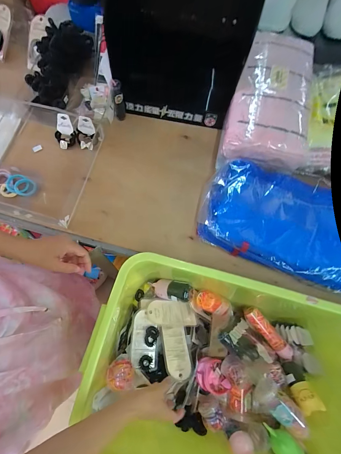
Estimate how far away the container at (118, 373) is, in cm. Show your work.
Edges: (121, 355), (121, 391)
Physical span ~ 8.3 cm
Apparent span = 391 - 355 = 36 px
Focal length ~ 220 px
Distance from the camera = focal length * physical span / apparent span = 220 * 8.3 / 36 = 50.7 cm
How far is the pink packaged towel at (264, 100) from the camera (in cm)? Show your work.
Edges: (269, 32), (262, 163)
Physical span ~ 29.8 cm
Apparent span = sqrt((269 - 262)**2 + (163 - 32)**2) = 131 px
Distance from the camera = focal length * physical span / apparent span = 220 * 29.8 / 131 = 50.0 cm
